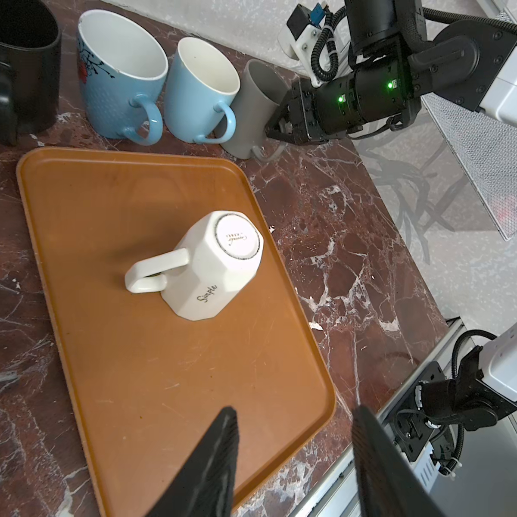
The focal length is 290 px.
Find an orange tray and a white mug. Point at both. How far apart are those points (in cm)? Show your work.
Orange tray: at (151, 358), depth ≈ 28.9 cm
White mug: at (213, 263), depth ≈ 25.4 cm
Offset in the image plane ≈ 11.5 cm
Depth offset = 28.9 - 25.4 = 3.5 cm
Total distance = √(offset in the image plane² + depth offset²) = √(11.5² + 3.5²) = 12.0 cm
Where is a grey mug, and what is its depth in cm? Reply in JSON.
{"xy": [254, 106], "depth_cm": 41.3}
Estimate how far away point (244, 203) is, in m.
0.453
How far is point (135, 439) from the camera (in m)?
0.257
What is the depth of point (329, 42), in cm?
34.5
